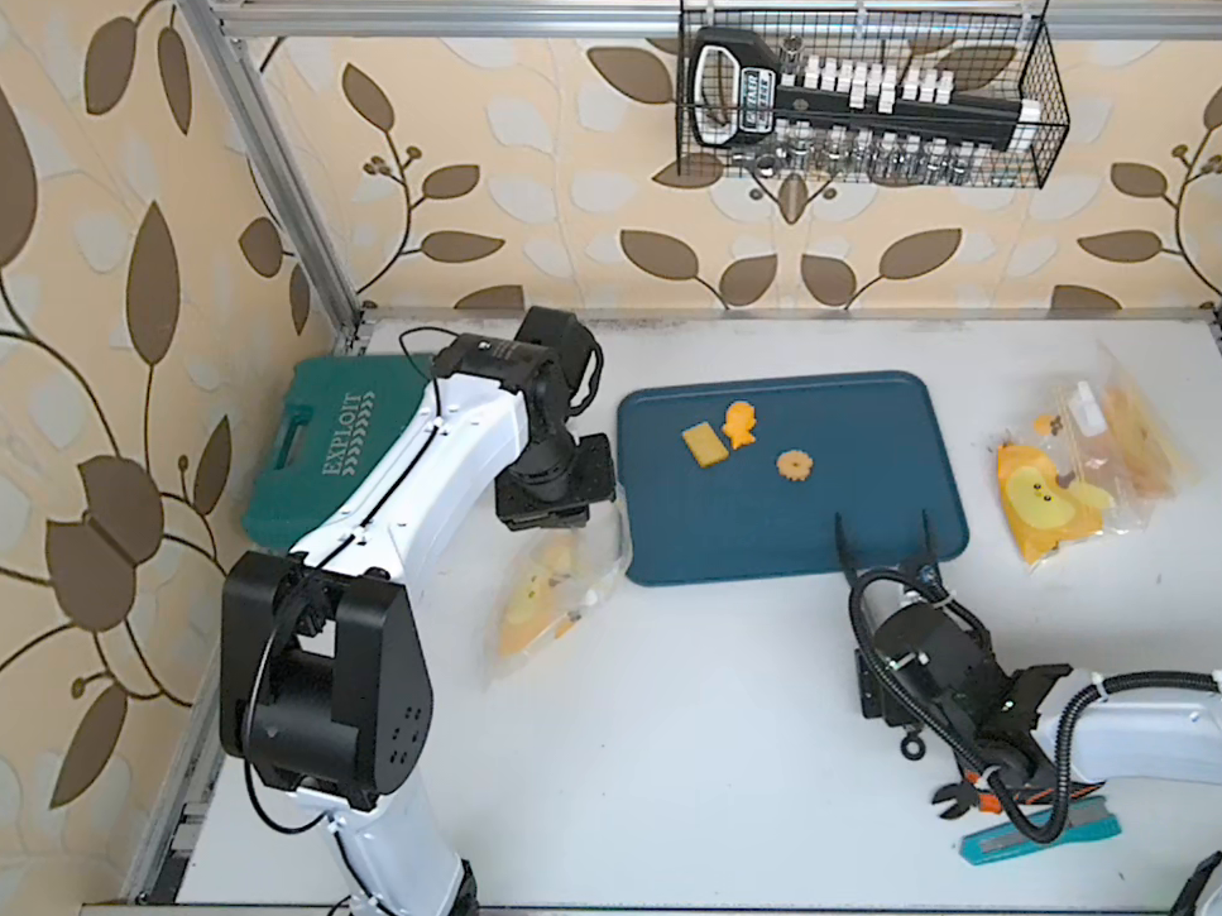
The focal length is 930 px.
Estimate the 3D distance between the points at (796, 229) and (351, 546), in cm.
78.1
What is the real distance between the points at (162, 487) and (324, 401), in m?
0.218
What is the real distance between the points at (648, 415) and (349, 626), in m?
0.668
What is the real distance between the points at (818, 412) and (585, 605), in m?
0.399
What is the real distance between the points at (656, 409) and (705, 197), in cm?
26.4
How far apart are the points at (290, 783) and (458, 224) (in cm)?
77.4
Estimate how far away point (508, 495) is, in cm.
79.5
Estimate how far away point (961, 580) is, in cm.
99.8
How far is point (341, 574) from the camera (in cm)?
49.0
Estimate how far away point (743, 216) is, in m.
1.148
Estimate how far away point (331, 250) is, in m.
1.195
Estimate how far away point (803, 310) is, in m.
1.263
